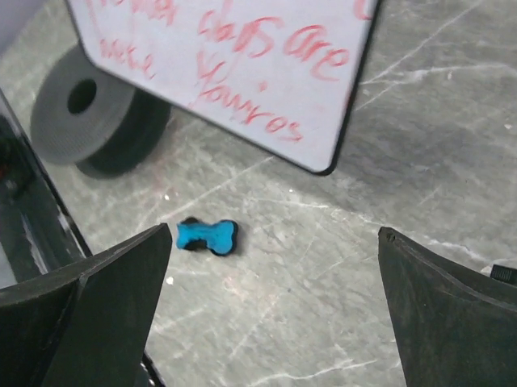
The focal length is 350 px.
Operator: Holding the gripper still, which way must the eraser be shifted, left or right as the camera sees it, to end up at the gripper?
Robot: right
Operator: Which side of the gripper, from the camera's view, would an incorrect description put the eraser on, right or left?
Robot: right
